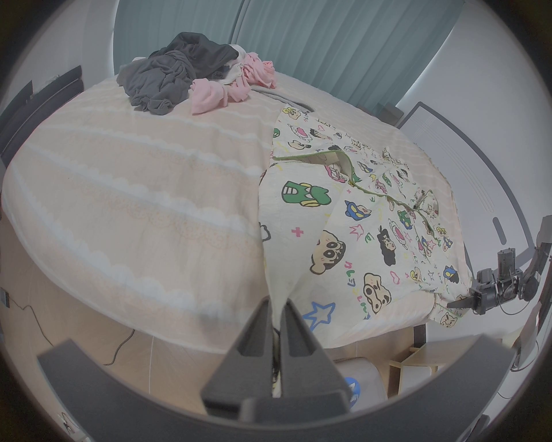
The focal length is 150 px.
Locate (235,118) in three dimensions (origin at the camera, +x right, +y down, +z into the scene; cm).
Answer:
(-7.3, -19.1, 23.9)

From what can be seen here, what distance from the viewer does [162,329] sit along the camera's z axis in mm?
83

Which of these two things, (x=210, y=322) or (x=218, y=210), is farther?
(x=218, y=210)

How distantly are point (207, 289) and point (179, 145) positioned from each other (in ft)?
0.594

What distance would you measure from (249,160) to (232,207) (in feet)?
0.264

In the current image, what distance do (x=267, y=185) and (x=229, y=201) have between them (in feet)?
0.138

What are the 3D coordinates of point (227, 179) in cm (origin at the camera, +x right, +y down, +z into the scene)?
(-5.4, -4.7, 16.0)

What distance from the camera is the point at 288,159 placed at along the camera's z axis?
0.194 m

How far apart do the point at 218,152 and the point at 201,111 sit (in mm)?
129

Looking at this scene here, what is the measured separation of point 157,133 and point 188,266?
0.666ft

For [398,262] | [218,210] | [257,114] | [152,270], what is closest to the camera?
[152,270]

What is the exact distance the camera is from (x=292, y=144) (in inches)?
8.95

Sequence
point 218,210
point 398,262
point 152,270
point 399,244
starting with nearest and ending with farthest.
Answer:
point 152,270
point 218,210
point 398,262
point 399,244

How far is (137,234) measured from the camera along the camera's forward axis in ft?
0.333

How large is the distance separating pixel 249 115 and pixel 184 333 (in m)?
0.345

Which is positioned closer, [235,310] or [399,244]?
[235,310]

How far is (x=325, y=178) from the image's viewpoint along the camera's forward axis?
168mm

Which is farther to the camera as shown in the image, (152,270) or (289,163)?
(289,163)

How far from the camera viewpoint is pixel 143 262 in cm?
9.6

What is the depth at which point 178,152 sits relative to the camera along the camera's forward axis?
157mm

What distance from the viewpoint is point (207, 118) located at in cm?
21.4

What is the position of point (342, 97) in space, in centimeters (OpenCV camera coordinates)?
(68.6, -125.9, 116.5)

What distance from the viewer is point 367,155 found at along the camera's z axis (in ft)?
1.178
